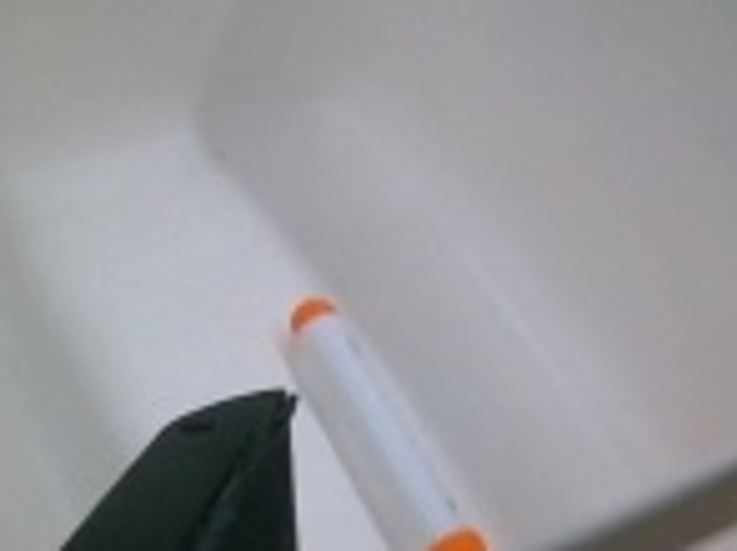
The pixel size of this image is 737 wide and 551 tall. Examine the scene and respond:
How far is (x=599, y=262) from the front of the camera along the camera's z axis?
0.32 m

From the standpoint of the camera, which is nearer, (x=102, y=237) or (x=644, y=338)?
(x=644, y=338)

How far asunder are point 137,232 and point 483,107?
0.12m

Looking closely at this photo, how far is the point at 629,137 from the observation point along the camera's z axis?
28.4 cm

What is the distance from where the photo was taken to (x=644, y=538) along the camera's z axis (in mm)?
152

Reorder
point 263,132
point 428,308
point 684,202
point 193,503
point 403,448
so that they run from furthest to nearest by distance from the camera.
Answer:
point 263,132
point 428,308
point 403,448
point 684,202
point 193,503

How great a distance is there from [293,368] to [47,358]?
0.229 feet

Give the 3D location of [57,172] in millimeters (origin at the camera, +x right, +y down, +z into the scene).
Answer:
(-97, -32, 370)

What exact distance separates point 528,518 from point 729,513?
0.13m

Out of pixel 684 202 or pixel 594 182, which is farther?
pixel 594 182

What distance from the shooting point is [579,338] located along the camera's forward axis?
0.33m

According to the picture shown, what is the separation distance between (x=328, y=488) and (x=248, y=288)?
0.08m

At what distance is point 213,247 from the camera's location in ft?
1.18

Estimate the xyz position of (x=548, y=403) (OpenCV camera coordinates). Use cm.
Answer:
(5.4, 3.8, 31.8)

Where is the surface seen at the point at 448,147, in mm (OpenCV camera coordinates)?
(28, -42, 366)

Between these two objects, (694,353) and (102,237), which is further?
(102,237)

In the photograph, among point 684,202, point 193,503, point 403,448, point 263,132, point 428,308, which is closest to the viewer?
point 193,503

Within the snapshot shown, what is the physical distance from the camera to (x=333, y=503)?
0.30m

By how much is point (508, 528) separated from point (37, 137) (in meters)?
0.19

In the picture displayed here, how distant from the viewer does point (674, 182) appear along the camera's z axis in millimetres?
271

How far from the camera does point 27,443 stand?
1.003ft

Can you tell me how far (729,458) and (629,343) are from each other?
166mm

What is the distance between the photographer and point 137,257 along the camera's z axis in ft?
1.16
